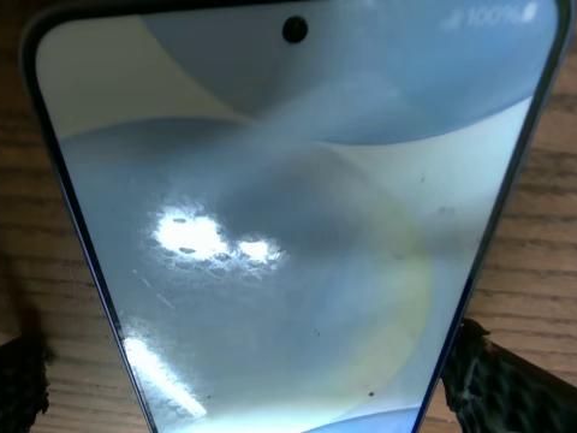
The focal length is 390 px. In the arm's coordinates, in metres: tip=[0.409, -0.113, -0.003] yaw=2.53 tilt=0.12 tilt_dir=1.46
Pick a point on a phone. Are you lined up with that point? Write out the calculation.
Phone: pixel (287, 137)
Spot straight below the gripper: (230, 355)
Offset right in the image ≈ 0.009 m
Offset up in the image ≈ 0.057 m
Image right, in the arm's axes = (cos(yaw), sin(yaw)) = (cos(2.53), sin(2.53)) = (-0.819, 0.574)
Image up, in the arm's axes = (-sin(yaw), cos(yaw)) = (-0.574, -0.819)
Move = offset right * image right + offset up * image up = 0.009 * (-0.819, 0.574) + 0.057 * (-0.574, -0.819) = (-0.040, -0.042) m
New position = tip + move = (0.409, -0.113) + (-0.040, -0.042) = (0.369, -0.155) m
Distance to move = sqrt((-0.040)^2 + (-0.042)^2) = 0.058 m
Lined up (within 0.02 m)? 0.058 >= 0.02, so no
